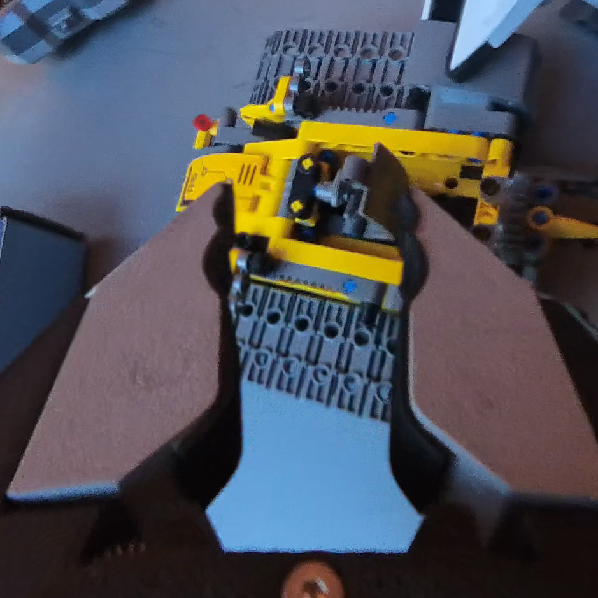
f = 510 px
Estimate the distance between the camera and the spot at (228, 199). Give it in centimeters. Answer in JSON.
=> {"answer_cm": 12}
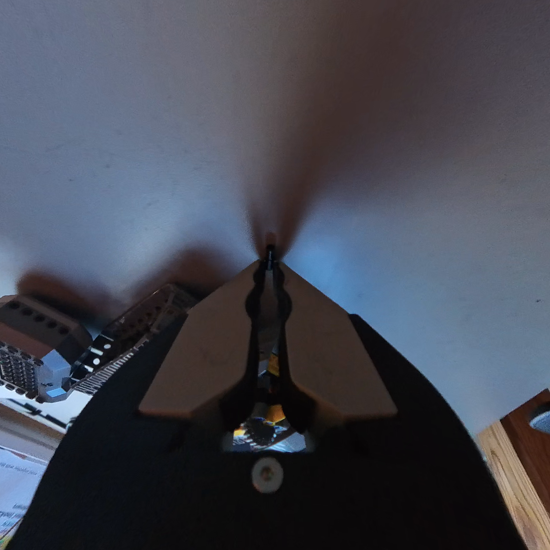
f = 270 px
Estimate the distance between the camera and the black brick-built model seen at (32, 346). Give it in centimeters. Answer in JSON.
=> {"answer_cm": 16}
